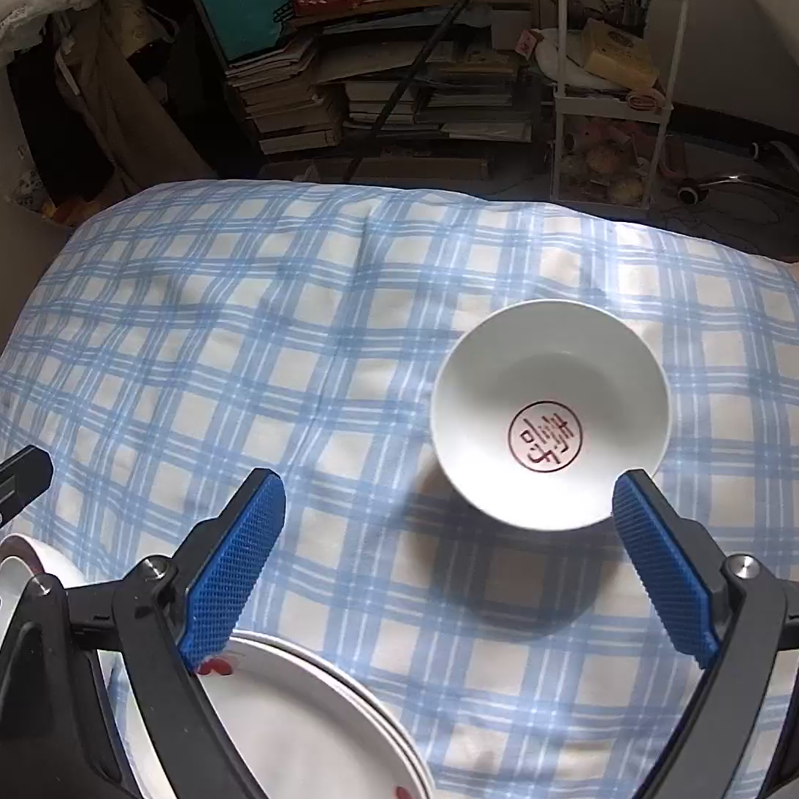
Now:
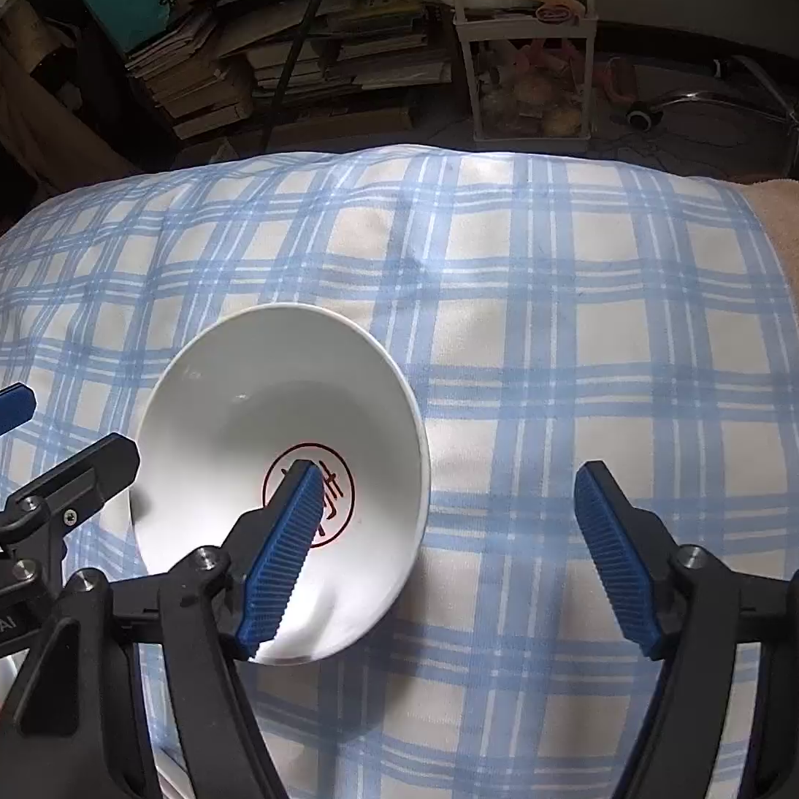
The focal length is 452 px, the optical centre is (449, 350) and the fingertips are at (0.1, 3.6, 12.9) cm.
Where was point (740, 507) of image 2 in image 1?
out of view
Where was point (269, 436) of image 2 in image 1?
[516, 394]
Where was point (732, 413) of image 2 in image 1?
[790, 400]
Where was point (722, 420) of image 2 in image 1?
[786, 403]
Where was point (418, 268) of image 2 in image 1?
[604, 296]
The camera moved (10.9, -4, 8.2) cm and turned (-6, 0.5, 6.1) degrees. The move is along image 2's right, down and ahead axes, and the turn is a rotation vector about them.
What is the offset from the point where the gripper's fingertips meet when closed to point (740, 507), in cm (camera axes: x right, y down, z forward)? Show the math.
Same point in image 1: out of view, so can't triangulate
Estimated depth ≈ 13.2 cm
Right of the camera ≈ 10.6 cm
Down from the camera ≈ 5.7 cm
From the fingertips = (right, down, depth) − fingertips = (10.6, 5.7, 13.2) − (0.1, 3.6, 12.9) = (10.5, 2.1, 0.3) cm
Is that point where the fingertips would close? no
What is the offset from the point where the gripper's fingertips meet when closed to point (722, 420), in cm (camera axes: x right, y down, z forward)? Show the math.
Same point in image 1: (786, 403)
Lens distortion: large, but it mostly cancels out here
Corrected for the turn = (786, 403) rotated by (6, -0.5, -6.1) degrees = (780, 320)
Shift in y = 320 − 420 = -100 px
Pixels from centre = 320 − 350 = -30 px
Depth = (focal length × move down − pixels from centre × move ahead) / shift = (452 × (-4) − (-30) × 8.2) / (-100) = (-1808 − (-246)) / (-100) = -1562 / (-100) = 15.6 cm
Right of the camera ≈ 11.0 cm
Down from the camera ≈ 2.8 cm
From the fingertips = (right, down, depth) − fingertips = (11.0, 2.8, 15.6) − (0.1, 3.6, 12.9) = (10.9, -0.8, 2.7) cm
Is that point where the fingertips would close? no
